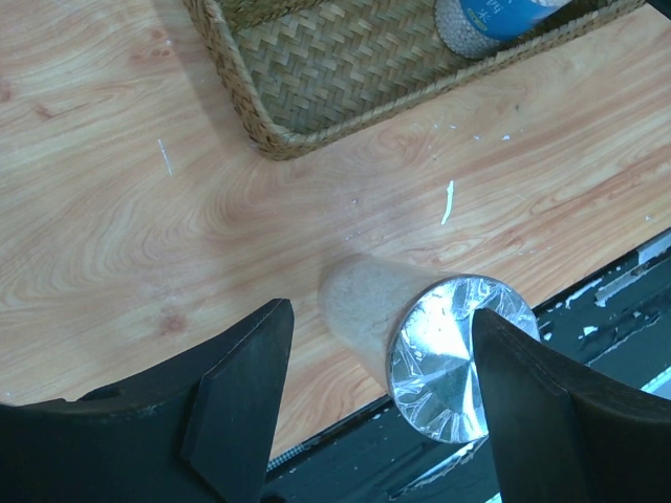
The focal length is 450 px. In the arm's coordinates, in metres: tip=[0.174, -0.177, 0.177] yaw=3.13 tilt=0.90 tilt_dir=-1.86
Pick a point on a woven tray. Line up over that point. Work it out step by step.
Woven tray: at (329, 65)
Spot straight below the gripper: (301, 275)
Gap right in the image ≈ 0.015 m
Gap up in the image ≈ 0.142 m
Image right, in the arm's axes = (cos(yaw), sin(yaw)) = (cos(3.13), sin(3.13)) = (-1.000, 0.012)
Image up, in the arm's axes = (-sin(yaw), cos(yaw)) = (-0.012, -1.000)
Move = gap right · image right + gap up · image up = 0.015 · (-1.000, 0.012) + 0.142 · (-0.012, -1.000) = (-0.017, -0.142) m
Goal = tip + move = (0.174, -0.177) + (-0.017, -0.142) = (0.157, -0.319) m
Distance to move = √((-0.017)² + (-0.142)²) = 0.143 m
Already lined up (within 0.02 m)? 0.143 ≥ 0.02, so no
